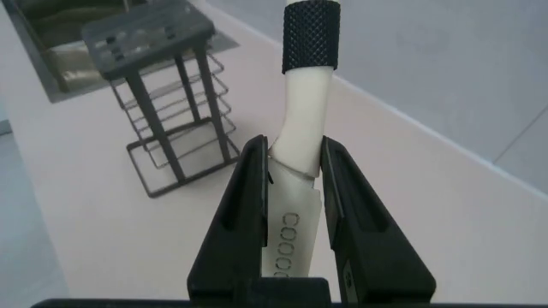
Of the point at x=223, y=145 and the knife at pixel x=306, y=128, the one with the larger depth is the point at x=223, y=145.
